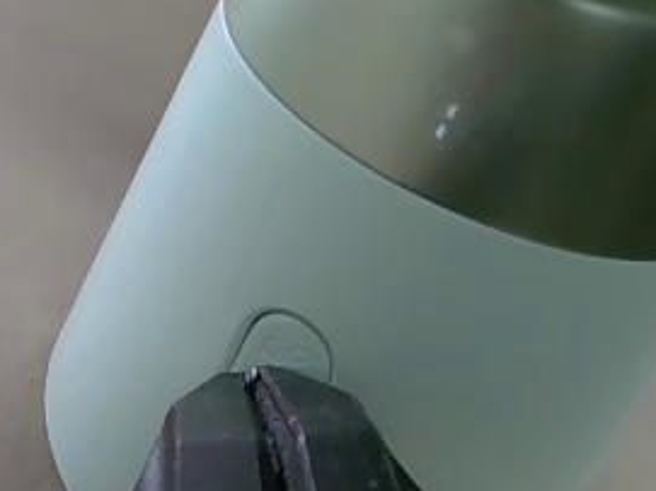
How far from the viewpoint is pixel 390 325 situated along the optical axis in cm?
9.7

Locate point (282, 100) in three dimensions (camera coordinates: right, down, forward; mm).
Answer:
(-5, -15, 99)

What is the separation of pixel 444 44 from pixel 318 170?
0.017m

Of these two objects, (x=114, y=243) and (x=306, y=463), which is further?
(x=114, y=243)

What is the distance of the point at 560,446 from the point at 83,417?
59mm

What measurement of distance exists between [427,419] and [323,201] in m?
0.025

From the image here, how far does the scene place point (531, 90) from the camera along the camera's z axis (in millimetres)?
89

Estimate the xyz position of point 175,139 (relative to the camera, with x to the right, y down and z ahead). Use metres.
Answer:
(-0.018, -0.012, 0.111)

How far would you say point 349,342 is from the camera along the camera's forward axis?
9.9 centimetres

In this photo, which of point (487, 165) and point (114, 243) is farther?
point (114, 243)

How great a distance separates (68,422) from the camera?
123mm

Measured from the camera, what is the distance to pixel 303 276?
9.9 centimetres

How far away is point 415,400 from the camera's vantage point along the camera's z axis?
100mm

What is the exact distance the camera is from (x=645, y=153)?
9.2 centimetres

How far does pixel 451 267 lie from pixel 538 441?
2.5cm

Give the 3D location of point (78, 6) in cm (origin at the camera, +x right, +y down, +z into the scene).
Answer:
(-6.3, -6.0, 24.0)

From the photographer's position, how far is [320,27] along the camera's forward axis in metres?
0.095

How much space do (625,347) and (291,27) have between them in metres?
0.048

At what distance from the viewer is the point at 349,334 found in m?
0.098

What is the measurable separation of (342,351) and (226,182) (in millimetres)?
22
